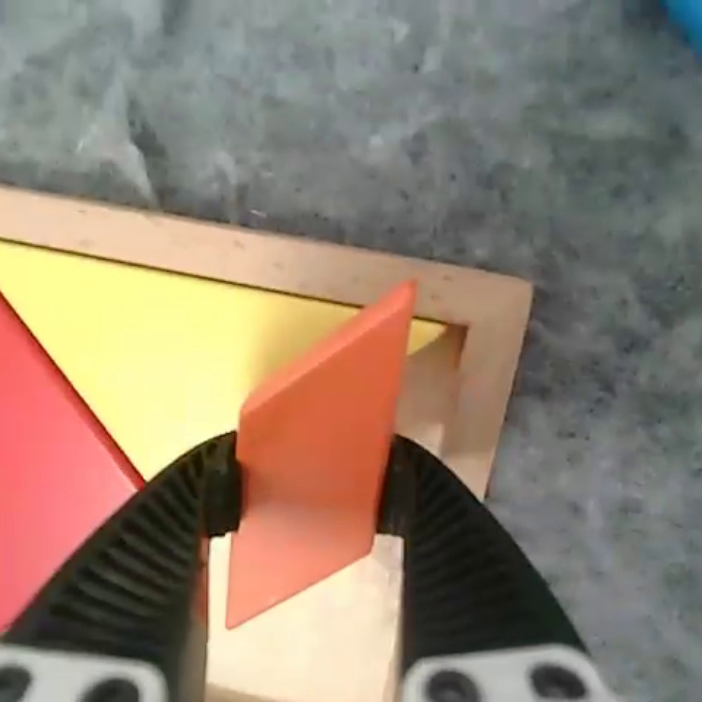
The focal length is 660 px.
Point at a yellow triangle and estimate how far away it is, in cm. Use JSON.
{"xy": [171, 344], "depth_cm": 13.3}
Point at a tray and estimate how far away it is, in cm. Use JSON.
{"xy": [484, 367], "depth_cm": 12.4}
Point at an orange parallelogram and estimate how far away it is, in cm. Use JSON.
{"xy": [318, 446], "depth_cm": 11.1}
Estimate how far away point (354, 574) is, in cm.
14.4
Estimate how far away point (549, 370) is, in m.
0.13
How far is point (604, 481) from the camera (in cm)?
13.5
